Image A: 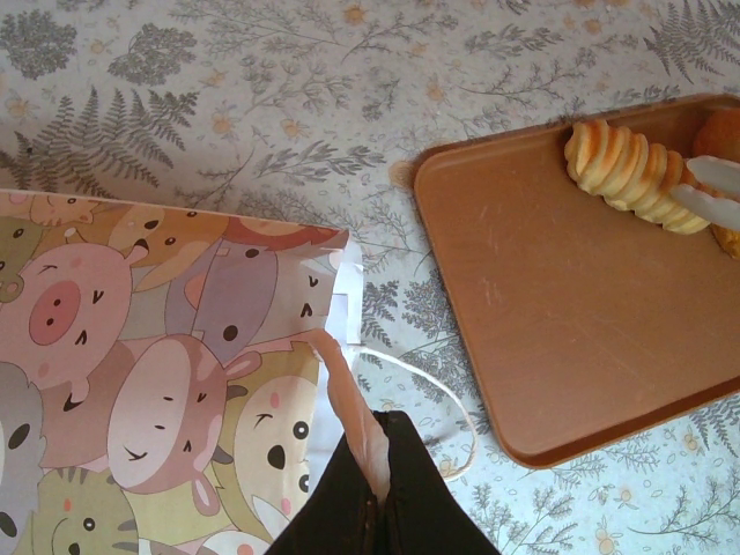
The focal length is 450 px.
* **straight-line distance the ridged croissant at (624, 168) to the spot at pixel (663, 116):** 12.6 cm
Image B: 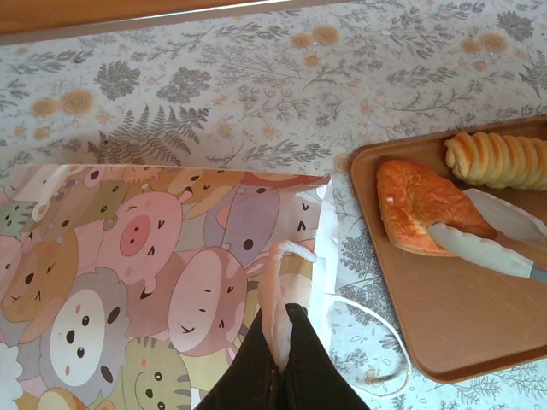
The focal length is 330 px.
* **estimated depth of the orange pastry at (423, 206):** 35.5 cm
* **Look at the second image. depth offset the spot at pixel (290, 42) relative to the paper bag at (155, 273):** 29.9 cm
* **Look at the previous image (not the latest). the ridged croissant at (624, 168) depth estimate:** 37.7 cm
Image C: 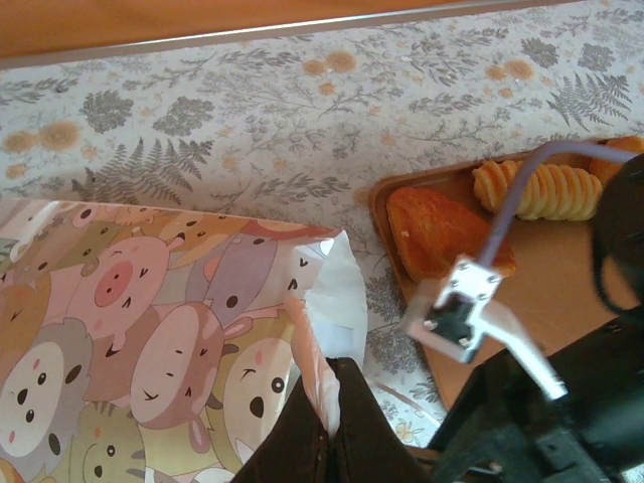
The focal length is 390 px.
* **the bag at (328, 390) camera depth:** 7.2 cm
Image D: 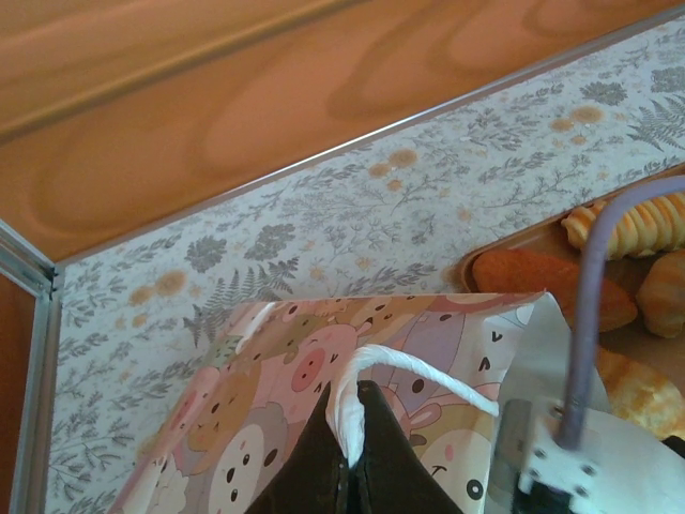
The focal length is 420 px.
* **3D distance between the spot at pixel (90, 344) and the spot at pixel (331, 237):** 31.9 cm
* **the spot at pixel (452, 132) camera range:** 60.8 cm
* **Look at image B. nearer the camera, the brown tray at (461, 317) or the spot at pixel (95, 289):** the spot at pixel (95, 289)
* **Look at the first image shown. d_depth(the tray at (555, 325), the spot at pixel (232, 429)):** 23.3 cm
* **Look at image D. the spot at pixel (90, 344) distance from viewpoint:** 49.9 cm
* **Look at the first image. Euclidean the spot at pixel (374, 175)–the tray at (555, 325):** 19.9 cm
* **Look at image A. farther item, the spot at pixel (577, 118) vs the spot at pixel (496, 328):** the spot at pixel (577, 118)
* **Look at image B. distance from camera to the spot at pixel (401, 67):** 47.8 cm
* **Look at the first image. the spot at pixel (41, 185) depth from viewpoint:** 34.1 cm
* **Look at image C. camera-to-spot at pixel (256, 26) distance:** 55.6 cm
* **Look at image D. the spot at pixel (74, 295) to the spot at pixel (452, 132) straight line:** 57.1 cm
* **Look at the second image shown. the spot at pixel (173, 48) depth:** 46.5 cm
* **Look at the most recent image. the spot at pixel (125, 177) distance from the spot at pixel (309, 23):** 32.4 cm
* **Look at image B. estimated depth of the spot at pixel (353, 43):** 48.8 cm
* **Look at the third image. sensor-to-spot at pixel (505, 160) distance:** 48.5 cm
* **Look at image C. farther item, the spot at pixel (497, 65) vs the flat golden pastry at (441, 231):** the spot at pixel (497, 65)
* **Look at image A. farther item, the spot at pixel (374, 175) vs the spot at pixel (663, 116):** the spot at pixel (663, 116)
